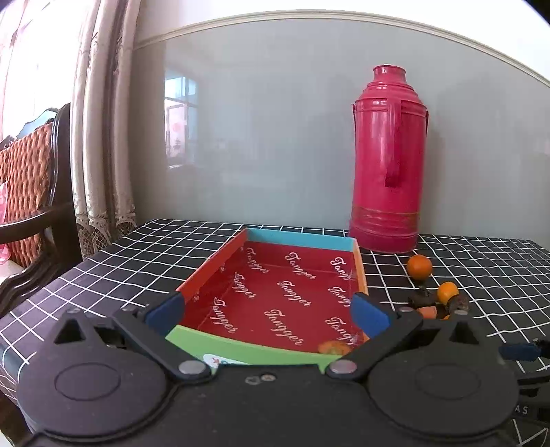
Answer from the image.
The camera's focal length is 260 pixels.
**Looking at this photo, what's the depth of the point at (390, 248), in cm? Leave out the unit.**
44.3

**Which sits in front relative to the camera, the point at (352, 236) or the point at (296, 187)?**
point at (352, 236)

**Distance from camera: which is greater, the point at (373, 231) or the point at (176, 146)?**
point at (176, 146)

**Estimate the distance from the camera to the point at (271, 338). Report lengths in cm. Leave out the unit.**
24.0

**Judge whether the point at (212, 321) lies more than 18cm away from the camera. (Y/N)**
Y.

